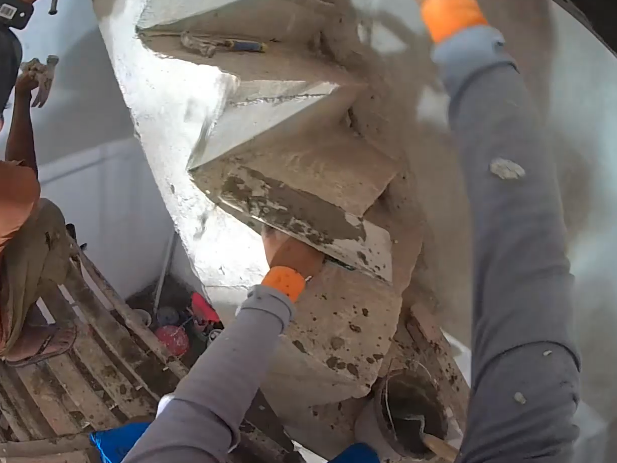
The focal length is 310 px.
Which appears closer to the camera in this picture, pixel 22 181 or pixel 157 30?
pixel 22 181

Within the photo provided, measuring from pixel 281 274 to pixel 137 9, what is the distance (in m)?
0.545

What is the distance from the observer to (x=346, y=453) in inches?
24.90

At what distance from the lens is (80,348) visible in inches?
26.51

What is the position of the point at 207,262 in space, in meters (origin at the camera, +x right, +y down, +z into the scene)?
(-0.200, 0.064, 0.594)

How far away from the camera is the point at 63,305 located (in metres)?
0.728

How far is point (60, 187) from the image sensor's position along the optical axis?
139.2cm

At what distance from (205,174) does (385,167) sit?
2.275 feet

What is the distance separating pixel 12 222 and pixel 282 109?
0.587 meters

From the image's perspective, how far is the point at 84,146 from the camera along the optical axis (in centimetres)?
130.4

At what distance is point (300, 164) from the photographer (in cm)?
76.8

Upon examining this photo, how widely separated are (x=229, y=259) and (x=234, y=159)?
0.218 m

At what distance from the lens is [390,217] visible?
116.5 centimetres

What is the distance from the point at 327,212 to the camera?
500 millimetres

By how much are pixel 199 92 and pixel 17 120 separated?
21.86 inches

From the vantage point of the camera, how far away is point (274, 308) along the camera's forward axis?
1.333 feet

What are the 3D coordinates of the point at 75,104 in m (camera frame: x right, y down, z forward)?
(-1.123, -0.631, 1.110)

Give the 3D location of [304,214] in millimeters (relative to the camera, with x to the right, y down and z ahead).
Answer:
(-6, -26, 470)

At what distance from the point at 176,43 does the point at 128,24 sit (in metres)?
0.110
